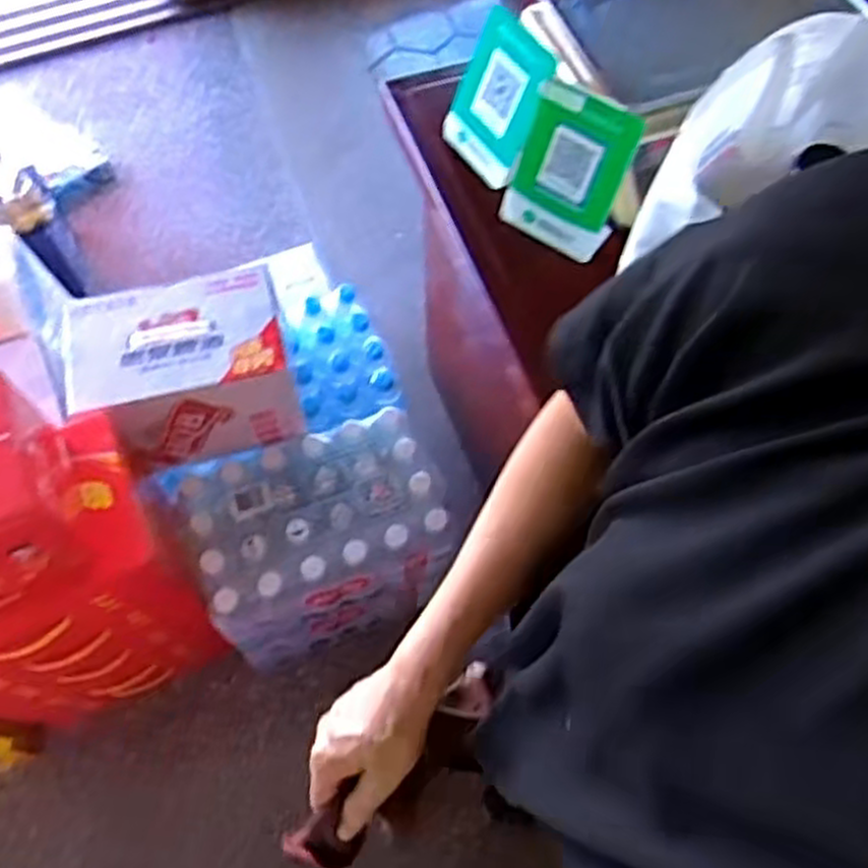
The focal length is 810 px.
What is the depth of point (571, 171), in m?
0.83
